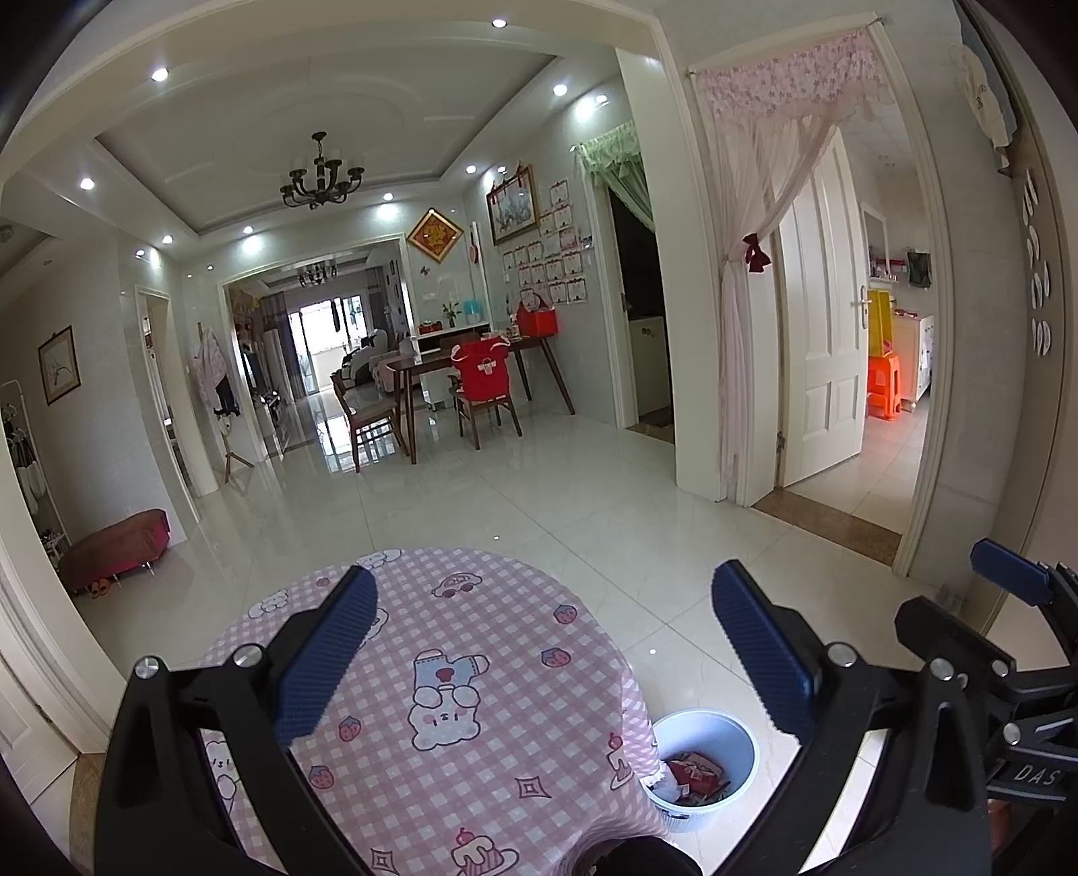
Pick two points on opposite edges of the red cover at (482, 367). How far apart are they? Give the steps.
Physical size ≈ 44.1 cm
Endpoints: (477, 341), (489, 400)
Size in the image = √((489 − 477)² + (400 − 341)²) = 60 px
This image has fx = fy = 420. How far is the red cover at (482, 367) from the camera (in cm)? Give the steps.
Depth = focal length × physical size / size in the image = 420 × 44.1 / 60 = 308.7 cm
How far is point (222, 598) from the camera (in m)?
1.589
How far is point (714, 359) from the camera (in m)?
1.631
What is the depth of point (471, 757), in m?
0.283
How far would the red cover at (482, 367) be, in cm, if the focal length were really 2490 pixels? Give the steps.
Depth = focal length × physical size / size in the image = 2490 × 44.1 / 60 = 1830.2 cm
